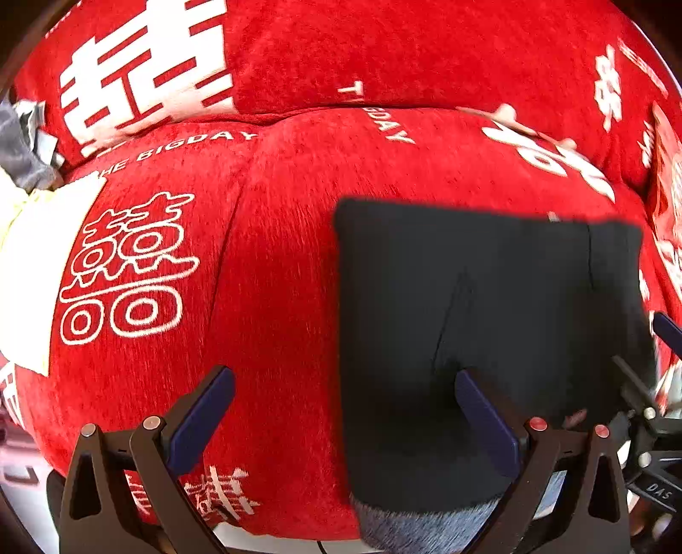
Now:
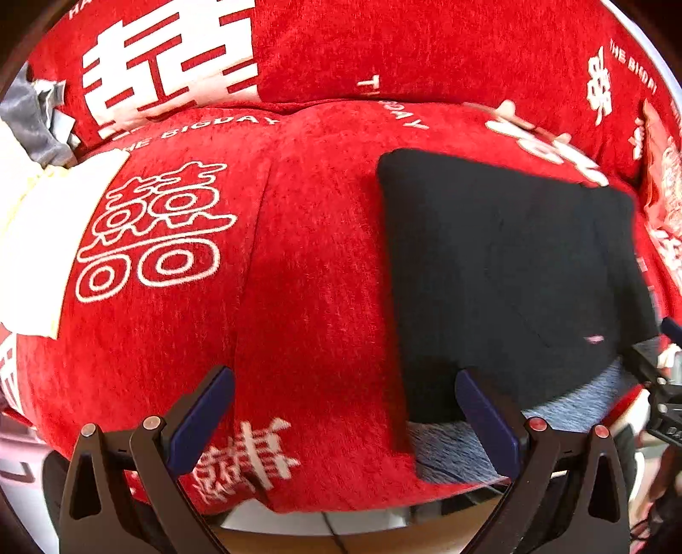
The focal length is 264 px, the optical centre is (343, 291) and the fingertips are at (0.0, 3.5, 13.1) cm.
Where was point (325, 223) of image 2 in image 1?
[283, 273]
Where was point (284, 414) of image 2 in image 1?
[243, 465]
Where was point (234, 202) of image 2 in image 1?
[198, 242]
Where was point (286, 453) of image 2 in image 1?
[247, 496]
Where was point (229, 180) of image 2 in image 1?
[194, 215]
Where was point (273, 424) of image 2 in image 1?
[234, 472]
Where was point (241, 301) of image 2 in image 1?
[204, 352]
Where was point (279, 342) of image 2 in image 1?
[240, 396]
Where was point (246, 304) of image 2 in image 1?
[208, 355]
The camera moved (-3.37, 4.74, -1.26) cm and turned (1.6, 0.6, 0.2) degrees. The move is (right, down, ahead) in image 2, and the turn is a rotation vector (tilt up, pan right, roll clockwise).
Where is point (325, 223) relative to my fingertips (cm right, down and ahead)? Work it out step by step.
Same point in image 1: (283, 273)
Lens distortion: small
With the camera's turn undone = (283, 273) rotated by (-1.6, -0.6, -0.2) degrees = (280, 281)
Shift in y = 281 − 223 = 58 px
Pixels from centre = 281 − 291 = -10 px
Depth = (focal length × move down − pixels from centre × move ahead) ÷ shift = (264 × 4.74 − (-10) × (-1.26)) ÷ 58 = (1251.36 − 12.6) ÷ 58 = 1238.76 ÷ 58 = 21.4 cm
Right of the camera = (x − centre x) × depth ÷ focal length = (325 − 343) × 21.4 ÷ 264 = -1.5 cm
Down from the camera = (y − centre y) × depth ÷ focal length = (223 − 291) × 21.4 ÷ 264 = -5.5 cm
Offset = (right, down, depth) − fingertips = (-1.5, -5.5, 21.4) − (0.0, 3.5, 13.1) = (-1.5, -9.0, 8.3) cm
Is that point where the fingertips would close? no
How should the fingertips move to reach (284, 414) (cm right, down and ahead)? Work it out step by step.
Same point in image 1: (243, 465)
Lens distortion: too large to triangulate
Depth ≈ 15.6 cm
Right of the camera ≈ -3.8 cm
Down from the camera ≈ 8.1 cm
Offset = (right, down, depth) − fingertips = (-3.8, 8.1, 15.6) − (0.0, 3.5, 13.1) = (-3.8, 4.6, 2.5) cm
Is that point where the fingertips would close? no
